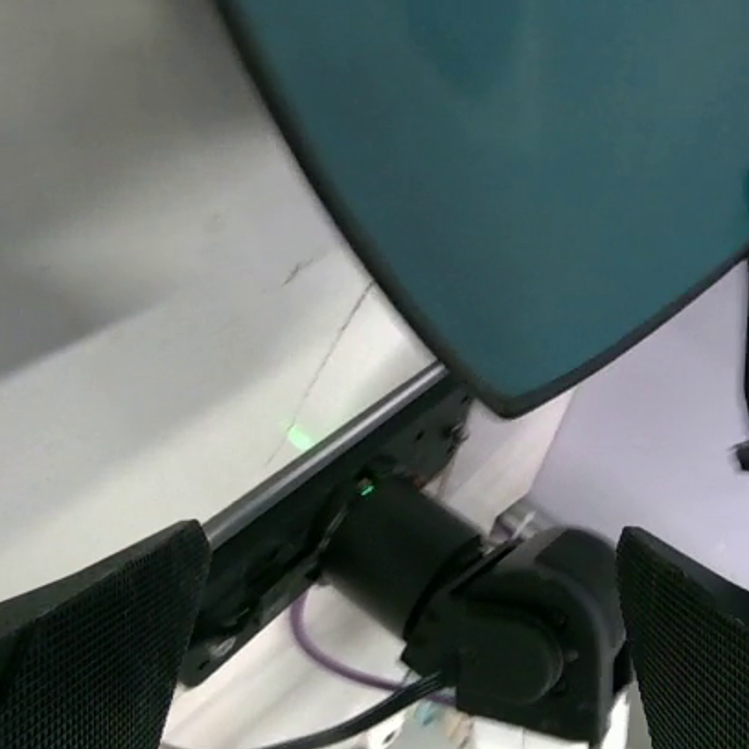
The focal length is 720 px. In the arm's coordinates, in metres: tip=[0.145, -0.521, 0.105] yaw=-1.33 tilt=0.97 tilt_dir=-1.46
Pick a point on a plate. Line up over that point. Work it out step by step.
Plate: at (586, 168)
Going straight down, the gripper lands at: (116, 344)
Gap right in the picture: about 0.085 m
Gap up in the picture: about 0.033 m
Picture right, in the arm's axes = (cos(yaw), sin(yaw)) = (cos(-1.33), sin(-1.33)) = (0.238, -0.971)
Picture up, in the arm's axes = (-sin(yaw), cos(yaw)) = (0.971, 0.238)
Move = gap right * picture right + gap up * picture up = 0.085 * (0.238, -0.971) + 0.033 * (0.971, 0.238) = (0.052, -0.075) m
Target = tip + move = (0.145, -0.521) + (0.052, -0.075) = (0.197, -0.596) m
Distance to move = sqrt(0.052^2 + (-0.075)^2) = 0.091 m
Lined up to begin with (within 0.02 m)? 0.091 >= 0.02, so no
